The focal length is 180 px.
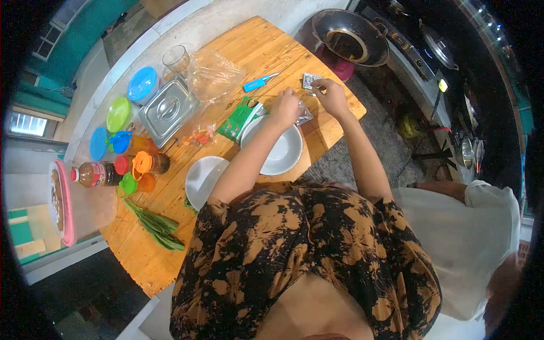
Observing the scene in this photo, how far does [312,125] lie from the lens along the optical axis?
513mm

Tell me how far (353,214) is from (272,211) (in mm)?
116

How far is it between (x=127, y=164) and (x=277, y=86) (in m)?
0.523

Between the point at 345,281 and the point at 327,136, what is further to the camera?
the point at 327,136

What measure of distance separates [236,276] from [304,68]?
0.601 m

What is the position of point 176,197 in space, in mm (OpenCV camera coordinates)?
(-305, 81, 495)

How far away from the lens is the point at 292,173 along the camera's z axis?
0.511 meters

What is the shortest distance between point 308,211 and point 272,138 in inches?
7.50

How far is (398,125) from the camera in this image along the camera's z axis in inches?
50.59

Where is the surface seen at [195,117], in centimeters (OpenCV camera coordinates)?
(-20.7, -15.1, 42.6)

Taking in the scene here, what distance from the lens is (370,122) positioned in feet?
4.469

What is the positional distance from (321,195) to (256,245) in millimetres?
129

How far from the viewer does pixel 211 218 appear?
286 millimetres

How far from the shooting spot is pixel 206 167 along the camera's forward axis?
18.33 inches

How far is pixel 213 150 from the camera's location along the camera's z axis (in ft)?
1.630

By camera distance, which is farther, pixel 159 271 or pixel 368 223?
pixel 159 271

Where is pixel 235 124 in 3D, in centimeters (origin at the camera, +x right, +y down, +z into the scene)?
(-10.2, -13.7, 47.5)

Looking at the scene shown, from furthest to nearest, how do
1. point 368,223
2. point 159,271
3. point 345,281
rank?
point 159,271 > point 368,223 > point 345,281

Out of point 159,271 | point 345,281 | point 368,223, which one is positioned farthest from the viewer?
point 159,271

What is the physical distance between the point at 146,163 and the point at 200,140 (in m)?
0.180

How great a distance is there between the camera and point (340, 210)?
234 millimetres

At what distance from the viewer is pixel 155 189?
1.610ft
